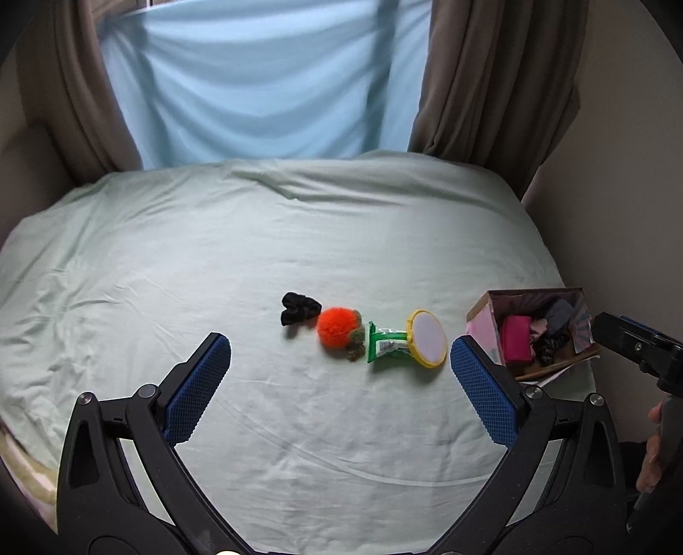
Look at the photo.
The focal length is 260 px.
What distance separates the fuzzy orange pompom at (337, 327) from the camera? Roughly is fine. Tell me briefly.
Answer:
It's 42 cm away.
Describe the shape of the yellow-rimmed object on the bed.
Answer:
Round, like a flat disc
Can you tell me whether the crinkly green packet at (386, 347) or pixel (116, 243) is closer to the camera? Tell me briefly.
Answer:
The crinkly green packet at (386, 347), I think.
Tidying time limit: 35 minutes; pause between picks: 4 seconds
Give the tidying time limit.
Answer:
35 minutes
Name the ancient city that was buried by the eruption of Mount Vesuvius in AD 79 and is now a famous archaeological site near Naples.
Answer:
Pompeii was buried by the eruption of Mount Vesuvius in AD 79.
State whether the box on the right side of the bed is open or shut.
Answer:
Open
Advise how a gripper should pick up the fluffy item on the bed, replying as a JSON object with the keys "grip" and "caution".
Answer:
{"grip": "close gently around the middle of the fluffy ball", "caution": "avoid squeezing hard or pulling out the fibres"}
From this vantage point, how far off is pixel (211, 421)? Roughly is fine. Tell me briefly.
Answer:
34 cm.
